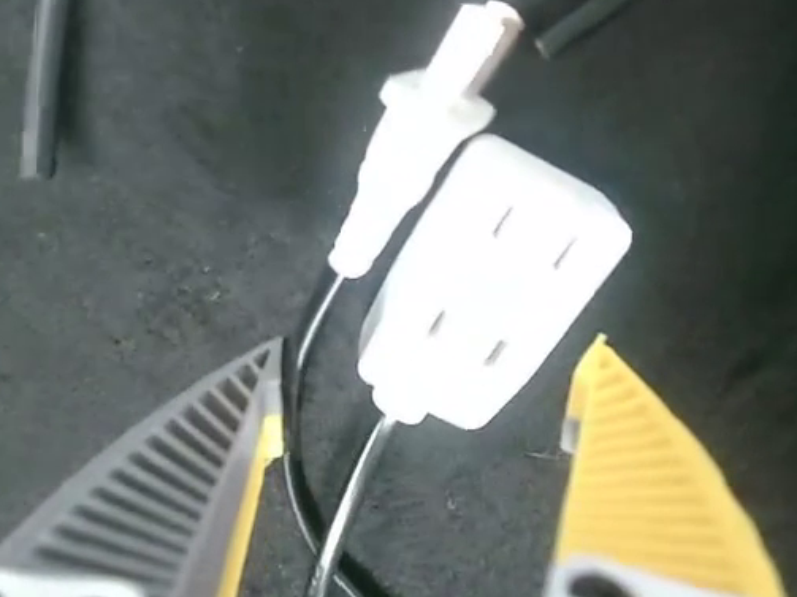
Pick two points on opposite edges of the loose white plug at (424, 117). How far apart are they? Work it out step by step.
Actual size ≈ 4.3 cm
Endpoints: (350, 208), (513, 9)
Apparent size = sqrt((513 - 350)^2 + (208 - 9)^2) = 257 px
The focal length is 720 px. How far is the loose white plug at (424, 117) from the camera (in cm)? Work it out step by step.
Distance from the camera = focal length * actual size / apparent size = 720 * 4.3 / 257 = 12.0 cm
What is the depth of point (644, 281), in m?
0.14
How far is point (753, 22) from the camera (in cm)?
12.1
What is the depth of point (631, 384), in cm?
11.2
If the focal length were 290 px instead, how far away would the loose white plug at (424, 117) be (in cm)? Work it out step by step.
Distance from the camera = focal length * actual size / apparent size = 290 * 4.3 / 257 = 4.9 cm
